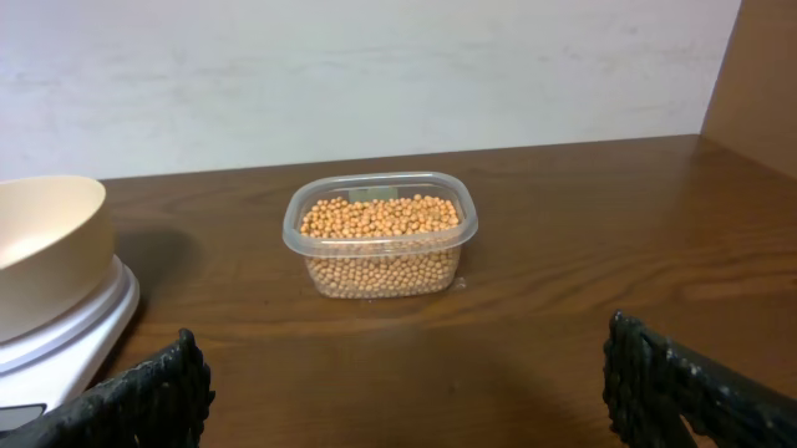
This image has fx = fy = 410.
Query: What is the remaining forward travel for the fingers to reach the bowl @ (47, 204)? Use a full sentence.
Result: The approach-axis offset between the TCP and the bowl @ (47, 204) is 9.9 in.
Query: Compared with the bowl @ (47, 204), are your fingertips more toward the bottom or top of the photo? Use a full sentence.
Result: The fingertips are closer to the bottom edge than the bowl @ (47, 204).
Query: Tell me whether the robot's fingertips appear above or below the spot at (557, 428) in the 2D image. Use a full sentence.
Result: In the 2D image, the robot's fingertips are above the spot at (557, 428).
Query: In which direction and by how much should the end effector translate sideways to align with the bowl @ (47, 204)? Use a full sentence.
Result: Lining my fingers up with the bowl @ (47, 204) takes a sideways move of 12.1 in to the left.
